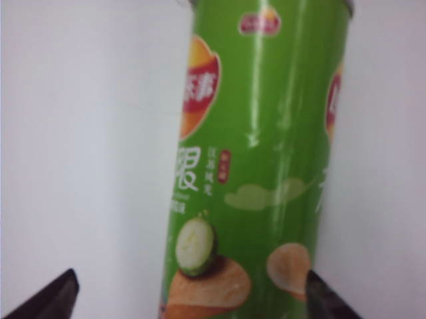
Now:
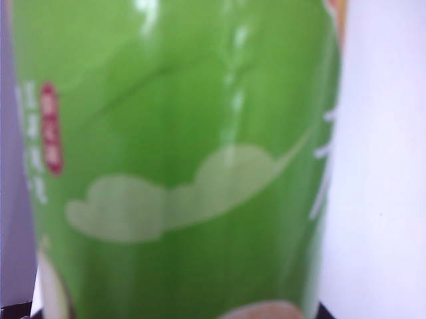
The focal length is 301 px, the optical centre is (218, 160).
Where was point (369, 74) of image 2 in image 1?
out of view
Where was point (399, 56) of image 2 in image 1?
out of view
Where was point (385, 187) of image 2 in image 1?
out of view
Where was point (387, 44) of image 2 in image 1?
out of view
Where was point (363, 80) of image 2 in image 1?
out of view
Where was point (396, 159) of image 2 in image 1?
out of view
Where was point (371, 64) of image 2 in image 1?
out of view
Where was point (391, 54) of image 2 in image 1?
out of view
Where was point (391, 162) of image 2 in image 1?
out of view
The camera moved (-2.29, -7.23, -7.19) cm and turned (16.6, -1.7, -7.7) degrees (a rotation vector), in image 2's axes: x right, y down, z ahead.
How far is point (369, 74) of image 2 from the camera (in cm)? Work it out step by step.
Same point in image 1: out of view, so can't triangulate
Depth ≈ 27.4 cm
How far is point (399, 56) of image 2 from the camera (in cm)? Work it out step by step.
Same point in image 1: out of view, so can't triangulate
Depth ≈ 27.0 cm
